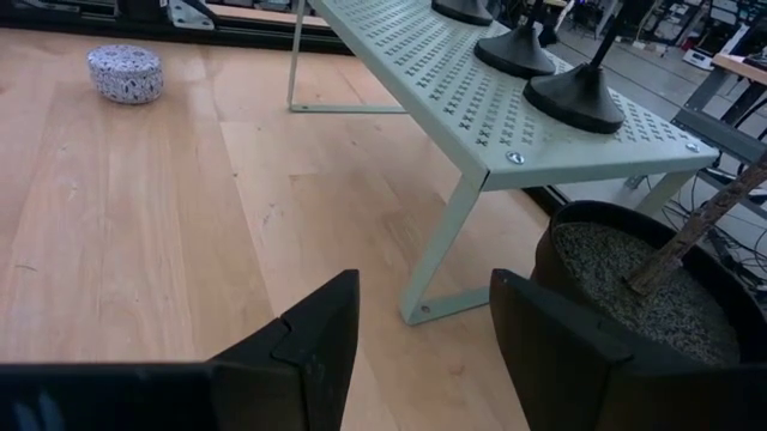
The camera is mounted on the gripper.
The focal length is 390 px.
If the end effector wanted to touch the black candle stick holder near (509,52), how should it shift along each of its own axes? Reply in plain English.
The gripper should go 8.5 cm to the right, 7.1 cm up and 23.0 cm forward.
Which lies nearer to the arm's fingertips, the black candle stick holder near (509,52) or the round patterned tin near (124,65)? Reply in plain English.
That would be the black candle stick holder.
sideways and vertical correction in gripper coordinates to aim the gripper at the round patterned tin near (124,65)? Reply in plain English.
The sideways and vertical offset from the gripper's axis to the round patterned tin near (124,65) is 25.6 cm to the left and 6.4 cm up.
